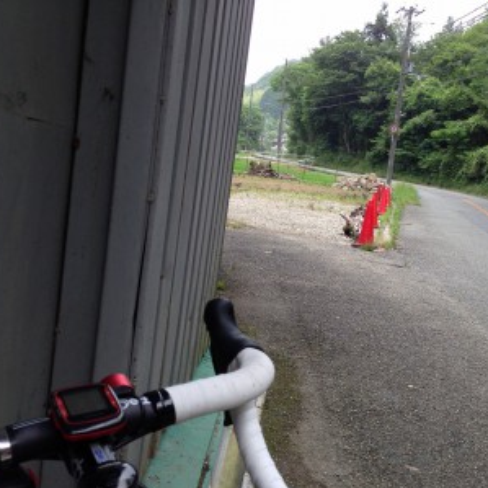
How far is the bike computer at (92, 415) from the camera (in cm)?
89.7
